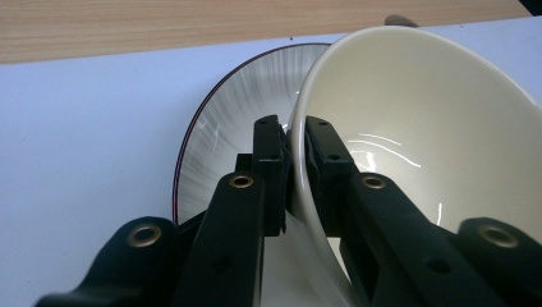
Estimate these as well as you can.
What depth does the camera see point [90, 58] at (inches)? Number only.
6.2
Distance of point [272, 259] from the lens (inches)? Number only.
5.1
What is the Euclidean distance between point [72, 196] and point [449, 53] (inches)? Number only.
6.9
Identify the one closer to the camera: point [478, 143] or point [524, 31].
point [478, 143]
